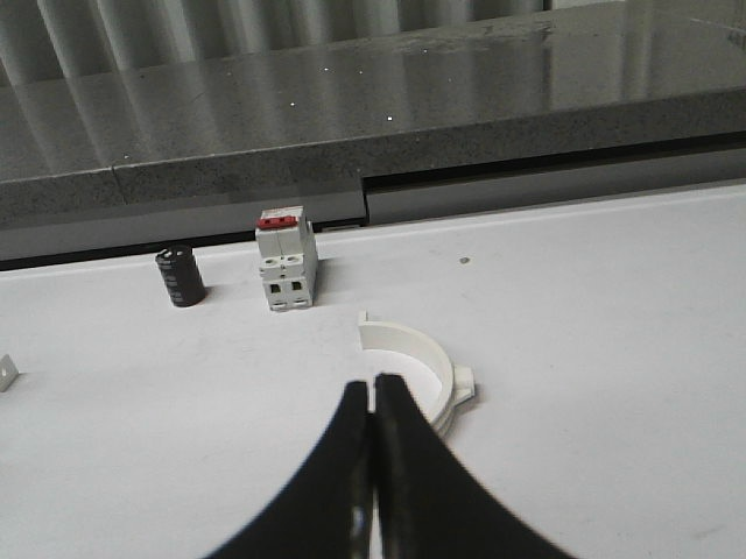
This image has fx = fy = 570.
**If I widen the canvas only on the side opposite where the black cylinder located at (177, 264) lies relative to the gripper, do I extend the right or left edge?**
Right

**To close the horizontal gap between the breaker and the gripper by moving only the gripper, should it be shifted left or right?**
Left

